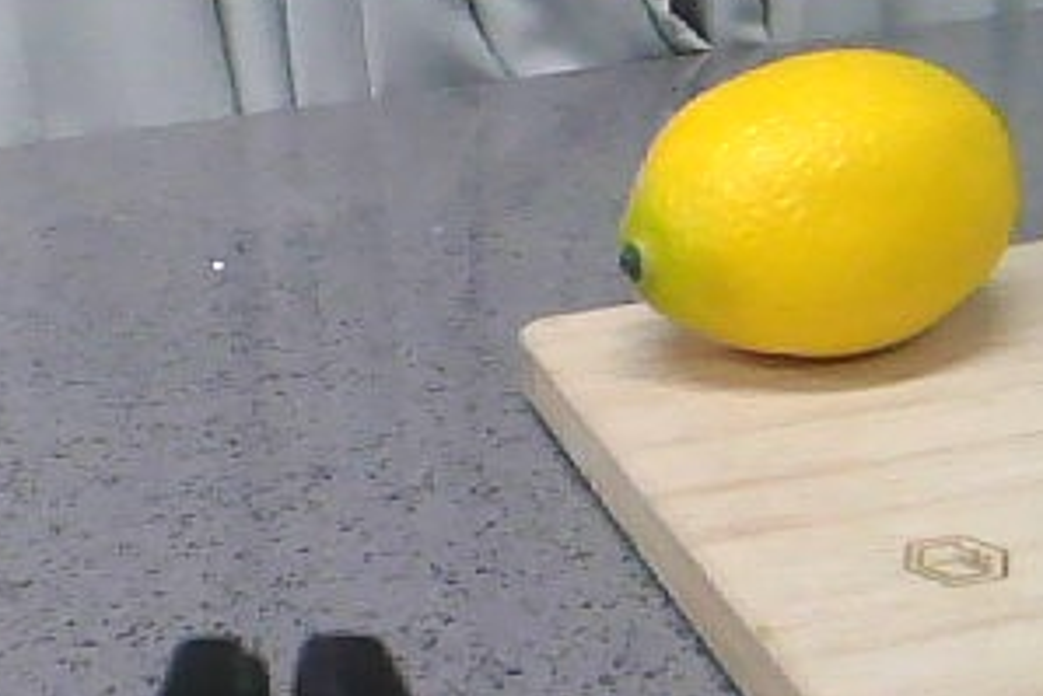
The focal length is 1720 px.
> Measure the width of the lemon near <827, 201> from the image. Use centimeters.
8.1 cm wide.
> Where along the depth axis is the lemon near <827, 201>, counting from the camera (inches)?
That's 13.6 in.
